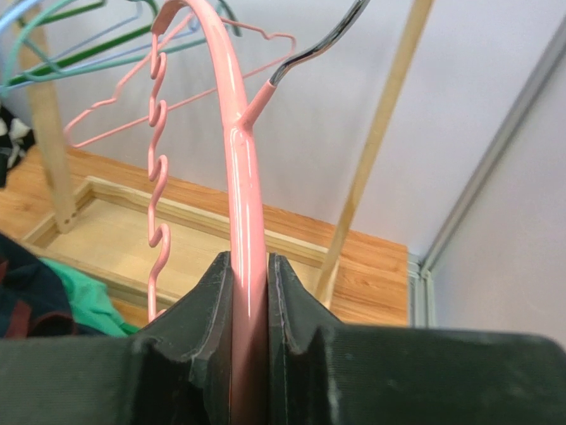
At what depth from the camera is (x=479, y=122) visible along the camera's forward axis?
29.91 inches

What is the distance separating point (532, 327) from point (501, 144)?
35.1 centimetres

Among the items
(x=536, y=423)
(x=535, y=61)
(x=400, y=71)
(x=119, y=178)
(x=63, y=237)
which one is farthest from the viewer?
(x=119, y=178)

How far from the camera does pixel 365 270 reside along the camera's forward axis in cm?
88.1

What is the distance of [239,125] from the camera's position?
0.468 feet

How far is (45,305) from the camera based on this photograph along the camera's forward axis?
44.8cm

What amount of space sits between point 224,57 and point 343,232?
476 millimetres

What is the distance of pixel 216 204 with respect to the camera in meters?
0.953

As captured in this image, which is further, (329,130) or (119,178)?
(119,178)

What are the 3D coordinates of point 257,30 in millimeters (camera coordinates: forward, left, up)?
(739, 48, 331)

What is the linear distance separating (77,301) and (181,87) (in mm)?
499

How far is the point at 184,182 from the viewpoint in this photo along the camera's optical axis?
3.260 feet

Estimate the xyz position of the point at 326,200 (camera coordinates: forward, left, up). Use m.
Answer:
(0.938, -0.097, 0.027)

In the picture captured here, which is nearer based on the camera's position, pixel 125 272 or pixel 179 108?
pixel 125 272

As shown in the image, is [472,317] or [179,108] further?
[179,108]

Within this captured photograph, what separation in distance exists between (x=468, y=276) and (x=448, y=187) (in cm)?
18.9

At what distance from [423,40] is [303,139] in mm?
283

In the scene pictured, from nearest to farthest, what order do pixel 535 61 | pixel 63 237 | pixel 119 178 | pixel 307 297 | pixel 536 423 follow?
1. pixel 536 423
2. pixel 307 297
3. pixel 535 61
4. pixel 63 237
5. pixel 119 178

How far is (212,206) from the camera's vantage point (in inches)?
37.26

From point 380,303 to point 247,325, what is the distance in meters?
0.748

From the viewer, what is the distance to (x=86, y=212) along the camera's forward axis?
844 millimetres

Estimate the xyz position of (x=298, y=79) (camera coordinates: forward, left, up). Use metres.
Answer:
(0.784, -0.028, 0.254)

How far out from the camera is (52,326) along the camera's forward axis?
44.6 centimetres
